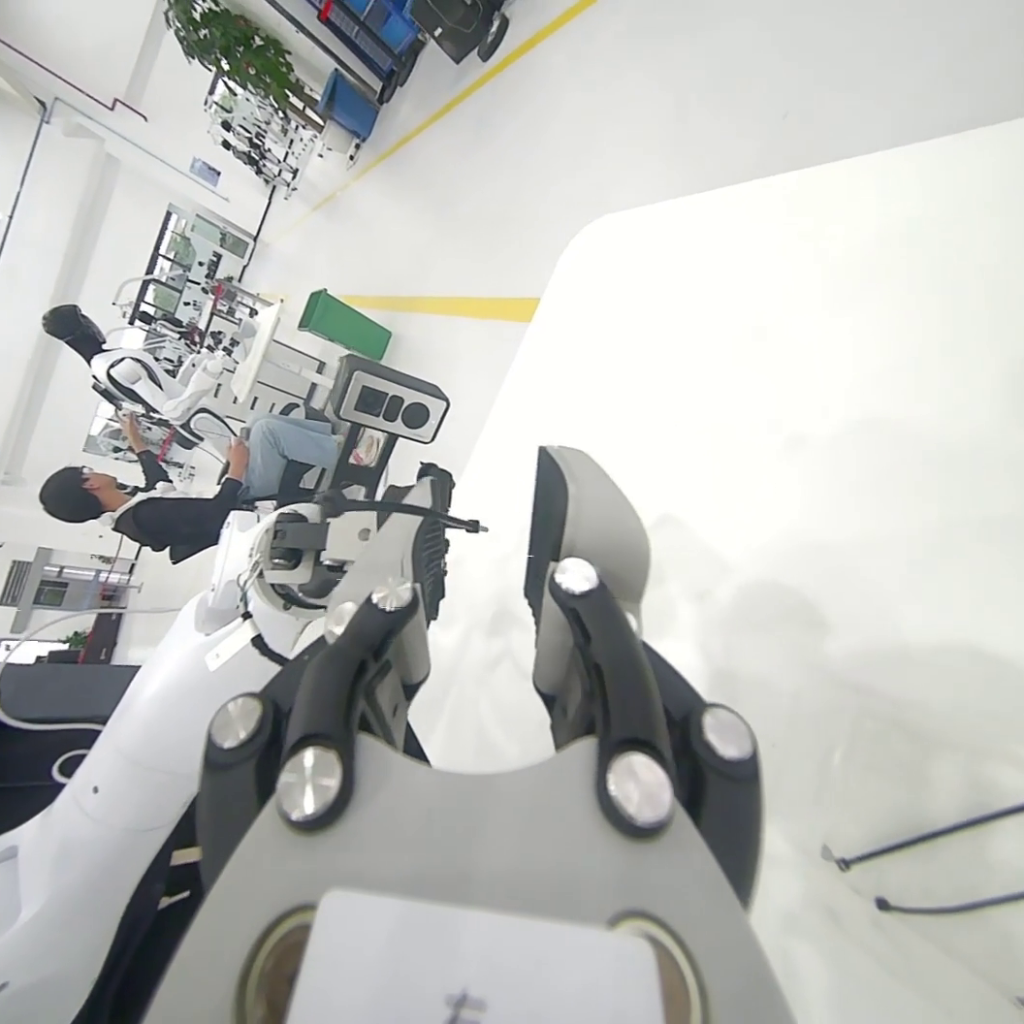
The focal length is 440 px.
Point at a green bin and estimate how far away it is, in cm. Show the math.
Position in the image: (327, 318)
Opposite edges: (305, 307), (387, 341)
Span in the image = √((387 - 305)² + (341 - 307)²) = 89 px
Physical span ≈ 47.7 cm
Distance from the camera = focal length · physical span / span in the image = 440 · 47.7 / 89 = 235.8 cm
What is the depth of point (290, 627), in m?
0.28
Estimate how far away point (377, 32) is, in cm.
376.3
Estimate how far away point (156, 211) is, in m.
5.32
